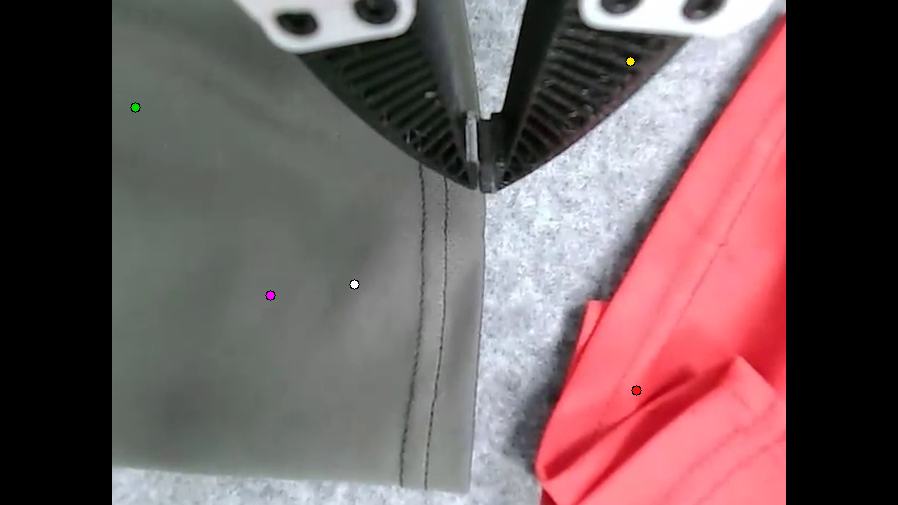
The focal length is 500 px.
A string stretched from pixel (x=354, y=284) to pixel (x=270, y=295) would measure two centimetres.
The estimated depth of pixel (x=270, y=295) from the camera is fourteen centimetres.
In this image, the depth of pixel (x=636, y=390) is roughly thirteen centimetres.
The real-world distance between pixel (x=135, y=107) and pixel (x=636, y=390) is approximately fifteen centimetres.
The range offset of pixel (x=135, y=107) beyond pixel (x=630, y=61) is six centimetres.
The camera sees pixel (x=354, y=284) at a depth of fourteen centimetres.
